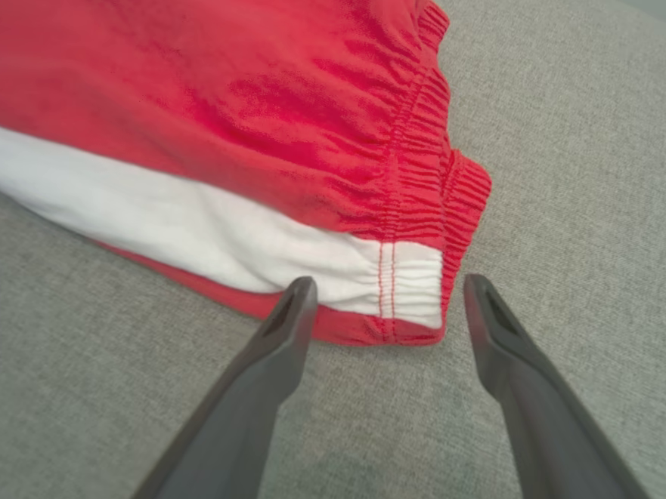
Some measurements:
the spot at (633, 202) observed depth = 15.8 centimetres
the spot at (339, 253) depth (from camera) = 10.7 centimetres
far object the spot at (374, 349) vs the spot at (350, 263) = the spot at (374, 349)
distance camera to the spot at (296, 32) = 12.3 centimetres
the spot at (188, 256) camera range = 12.0 centimetres
distance from the spot at (350, 263) to the spot at (633, 202) = 14.7 centimetres
the spot at (151, 203) depth from viewpoint = 12.1 centimetres
